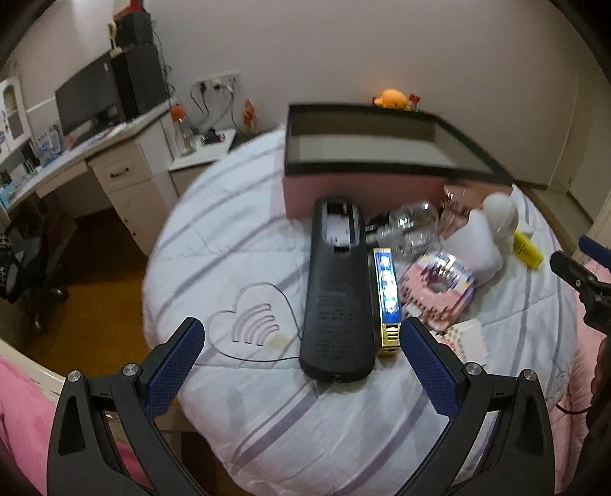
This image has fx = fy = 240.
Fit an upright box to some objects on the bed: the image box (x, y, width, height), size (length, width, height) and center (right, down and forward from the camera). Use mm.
black remote control: [299, 199, 76, 183]; [135, 41, 26]; [23, 22, 159] mm

